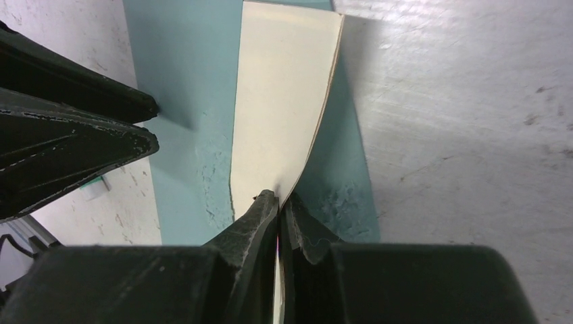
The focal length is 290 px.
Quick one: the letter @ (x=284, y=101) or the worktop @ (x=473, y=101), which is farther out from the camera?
The letter.
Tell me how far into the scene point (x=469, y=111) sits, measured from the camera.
9.6 centimetres.
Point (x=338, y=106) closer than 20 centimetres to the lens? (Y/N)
Y.
